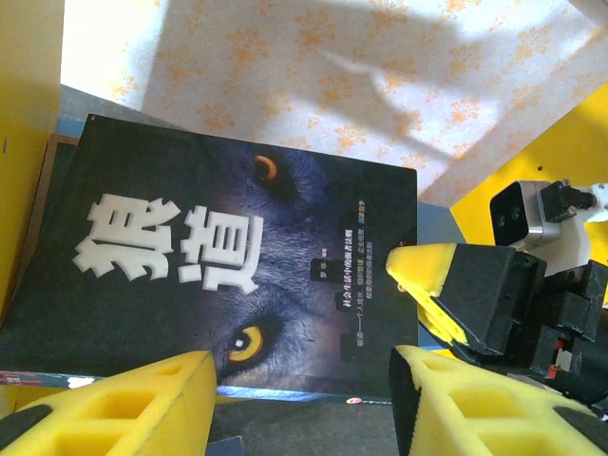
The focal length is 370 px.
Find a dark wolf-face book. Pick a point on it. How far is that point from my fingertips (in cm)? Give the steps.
Where the fingertips would meet: pixel (304, 367), depth: about 9.4 cm
Dark wolf-face book: pixel (241, 251), depth: about 21.3 cm
Ahead = object depth - fingertip depth = 21.3 - 9.4 = 11.9 cm
Right of the fingertips: about -3.4 cm
Down from the fingertips: about -2.2 cm
Total distance = sqrt(ahead^2 + right^2 + down^2) = sqrt(11.9^2 + (-3.4)^2 + (-2.2)^2) = 12.6 cm
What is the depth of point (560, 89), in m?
0.59
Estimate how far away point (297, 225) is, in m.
0.23
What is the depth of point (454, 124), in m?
0.63
